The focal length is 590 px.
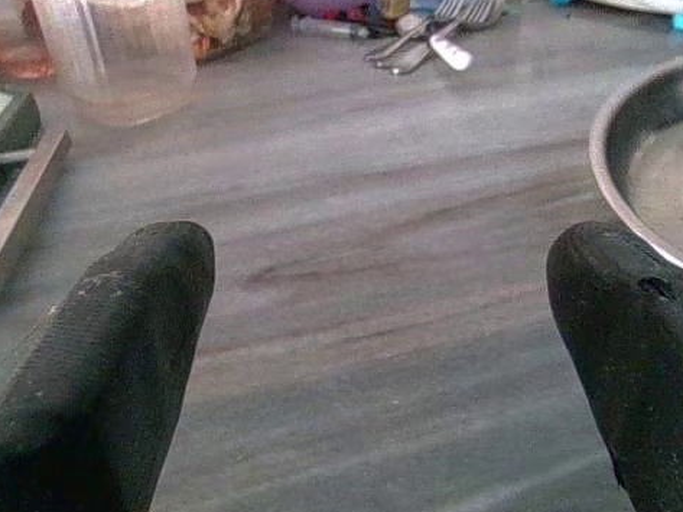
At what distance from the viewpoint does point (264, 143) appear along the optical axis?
1.096ft

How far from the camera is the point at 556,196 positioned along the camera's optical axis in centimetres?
27.2

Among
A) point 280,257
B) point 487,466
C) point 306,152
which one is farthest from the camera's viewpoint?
point 306,152

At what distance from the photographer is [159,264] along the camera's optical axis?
81 mm

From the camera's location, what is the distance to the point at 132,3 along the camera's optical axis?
333 mm

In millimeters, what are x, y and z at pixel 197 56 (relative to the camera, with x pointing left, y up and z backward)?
(113, 156, -450)

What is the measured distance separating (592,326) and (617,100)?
0.227m

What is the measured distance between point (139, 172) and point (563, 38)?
37.0cm

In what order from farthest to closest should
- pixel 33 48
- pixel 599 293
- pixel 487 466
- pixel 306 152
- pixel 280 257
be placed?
1. pixel 33 48
2. pixel 306 152
3. pixel 280 257
4. pixel 487 466
5. pixel 599 293

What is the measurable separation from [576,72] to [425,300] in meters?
0.285

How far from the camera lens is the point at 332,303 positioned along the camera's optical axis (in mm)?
219

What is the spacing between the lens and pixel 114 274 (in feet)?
0.248

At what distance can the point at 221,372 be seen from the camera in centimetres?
19.3

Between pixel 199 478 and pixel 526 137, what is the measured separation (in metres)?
0.251

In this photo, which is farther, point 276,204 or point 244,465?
point 276,204

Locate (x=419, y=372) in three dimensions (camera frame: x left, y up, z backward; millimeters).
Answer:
(-25, -37, -190)

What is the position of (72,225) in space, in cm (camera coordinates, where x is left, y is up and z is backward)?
(12.4, 1.4, -27.0)

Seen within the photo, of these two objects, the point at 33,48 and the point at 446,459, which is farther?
the point at 33,48

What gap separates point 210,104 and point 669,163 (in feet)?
0.896

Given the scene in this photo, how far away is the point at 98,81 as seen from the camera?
0.346m

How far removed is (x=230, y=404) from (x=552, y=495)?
0.094 meters

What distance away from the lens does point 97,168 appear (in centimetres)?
31.6

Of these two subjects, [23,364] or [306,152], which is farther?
[306,152]
